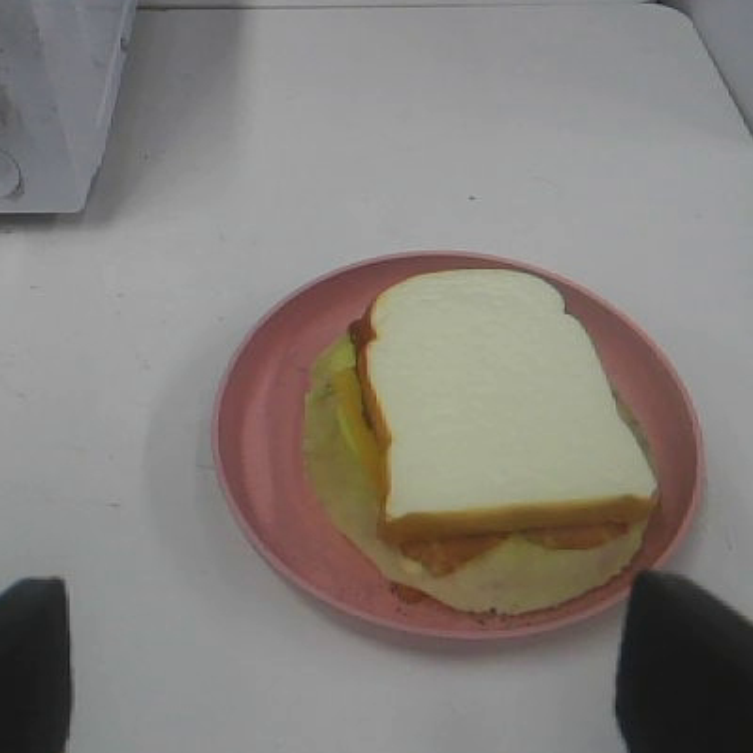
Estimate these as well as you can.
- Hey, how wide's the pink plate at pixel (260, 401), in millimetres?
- Around 208mm
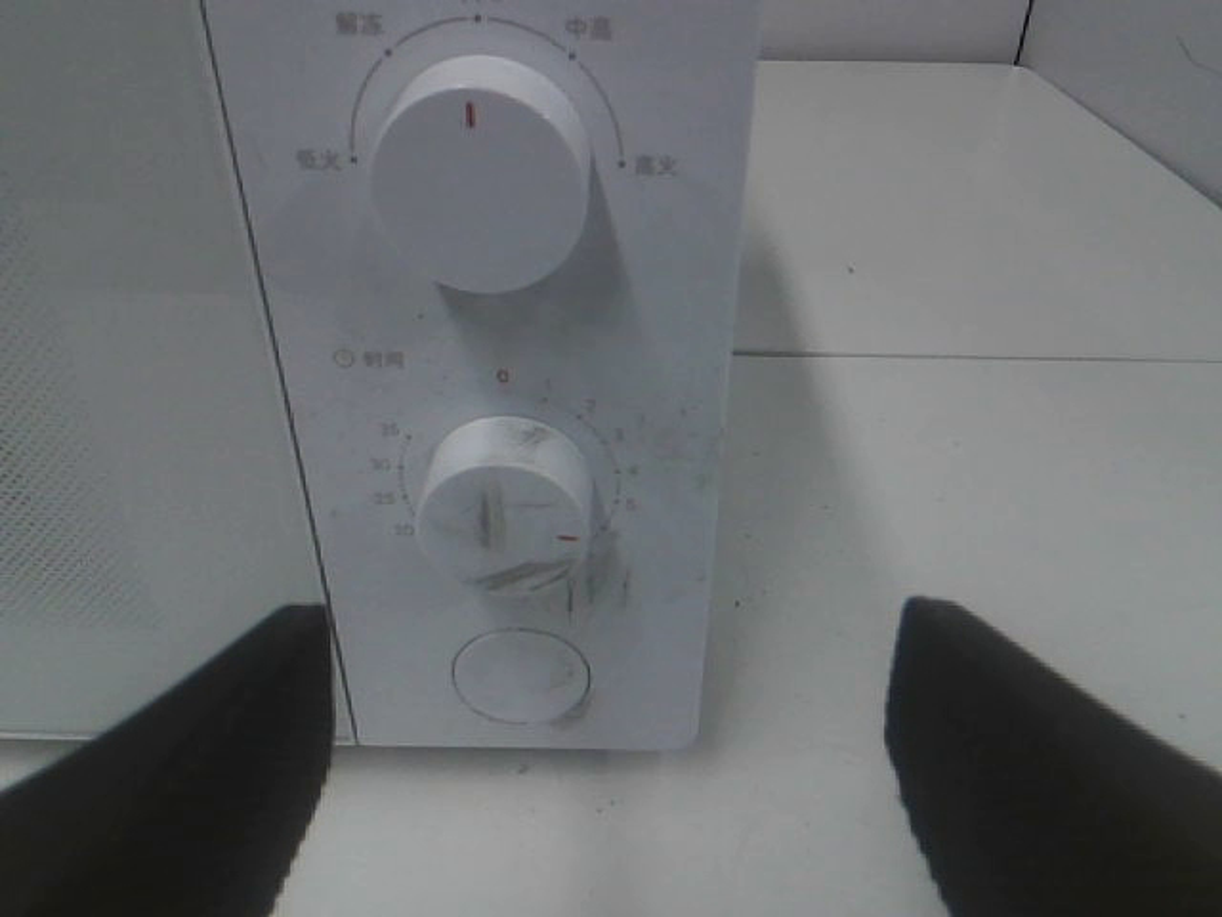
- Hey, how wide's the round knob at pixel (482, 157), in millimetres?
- Around 36mm
